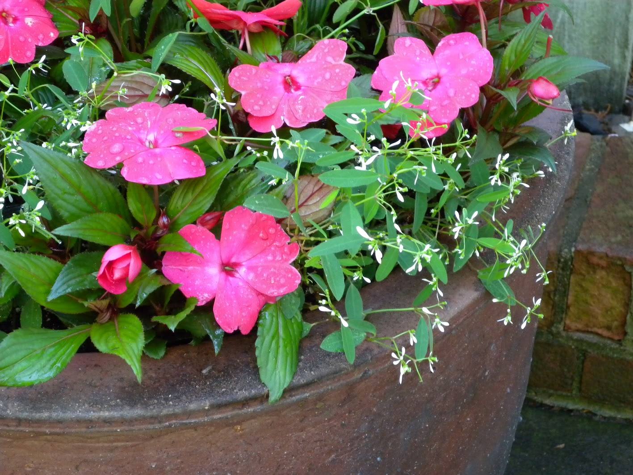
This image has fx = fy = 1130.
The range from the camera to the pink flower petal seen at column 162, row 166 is 56 cm.
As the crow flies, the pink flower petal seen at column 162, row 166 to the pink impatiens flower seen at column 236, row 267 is 7 cm.
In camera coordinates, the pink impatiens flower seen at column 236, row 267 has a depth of 58 cm.
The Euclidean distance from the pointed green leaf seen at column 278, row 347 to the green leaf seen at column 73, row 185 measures 14 cm.
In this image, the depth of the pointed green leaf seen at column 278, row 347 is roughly 58 cm.
